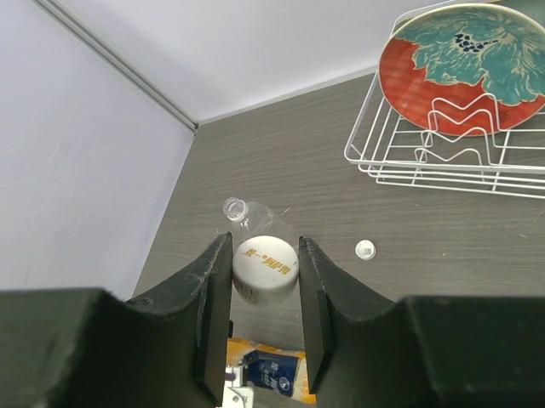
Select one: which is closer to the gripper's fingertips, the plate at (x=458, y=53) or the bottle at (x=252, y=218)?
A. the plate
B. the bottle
B
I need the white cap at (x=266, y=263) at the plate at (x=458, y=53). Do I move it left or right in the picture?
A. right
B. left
A
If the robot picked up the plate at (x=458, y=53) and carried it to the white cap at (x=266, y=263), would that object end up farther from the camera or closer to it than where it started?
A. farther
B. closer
B
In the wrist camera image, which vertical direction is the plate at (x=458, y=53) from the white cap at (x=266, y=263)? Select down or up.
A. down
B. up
B
